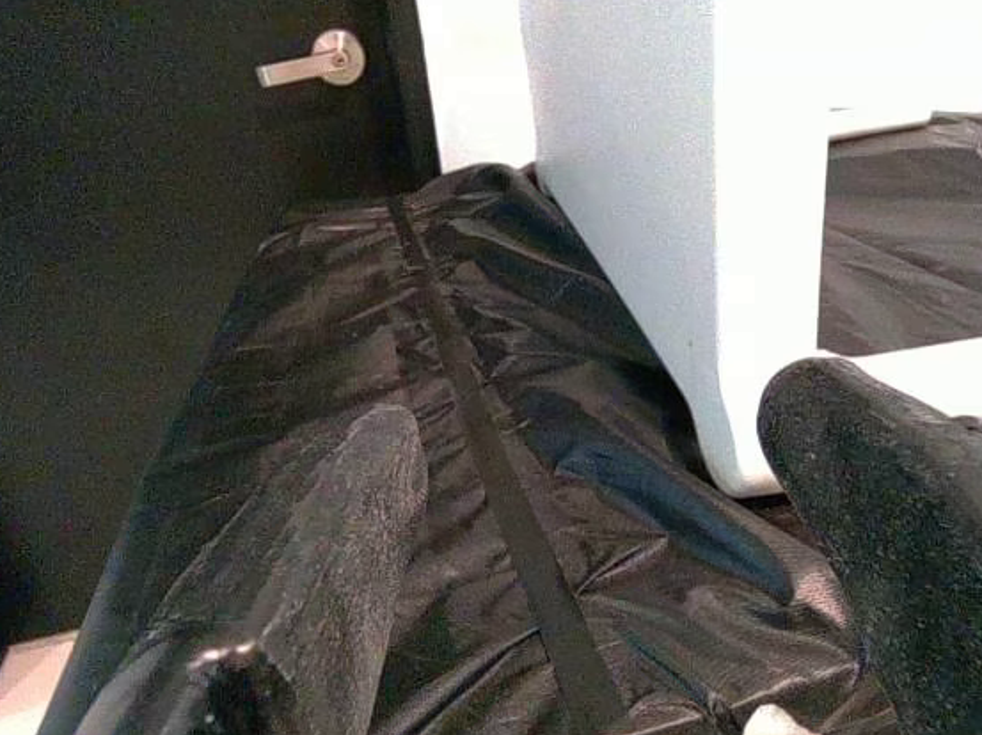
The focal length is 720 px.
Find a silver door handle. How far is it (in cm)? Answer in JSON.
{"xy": [336, 61], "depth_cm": 85.3}
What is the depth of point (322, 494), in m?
0.074
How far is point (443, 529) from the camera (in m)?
0.237
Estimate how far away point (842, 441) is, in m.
0.084
